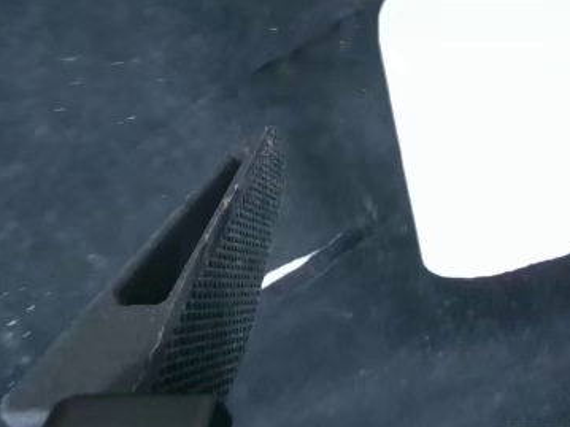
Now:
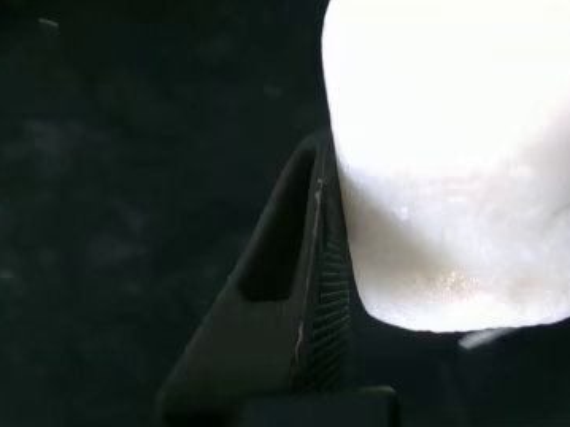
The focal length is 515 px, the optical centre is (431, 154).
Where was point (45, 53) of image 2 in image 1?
out of view
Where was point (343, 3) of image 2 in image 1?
moved
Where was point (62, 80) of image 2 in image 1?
out of view
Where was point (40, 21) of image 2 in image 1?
out of view
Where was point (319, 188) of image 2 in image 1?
on the gripper
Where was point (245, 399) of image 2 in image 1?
on the gripper
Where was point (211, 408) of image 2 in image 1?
on the gripper
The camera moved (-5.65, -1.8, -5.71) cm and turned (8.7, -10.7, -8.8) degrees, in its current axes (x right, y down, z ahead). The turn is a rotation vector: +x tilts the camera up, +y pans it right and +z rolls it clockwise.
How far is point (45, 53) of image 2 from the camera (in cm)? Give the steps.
Match in image 1: out of view, so can't triangulate
Estimated depth ≈ 20.1 cm
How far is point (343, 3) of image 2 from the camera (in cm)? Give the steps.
Match in image 1: it moved, so can't triangulate
Estimated depth ≈ 10.4 cm
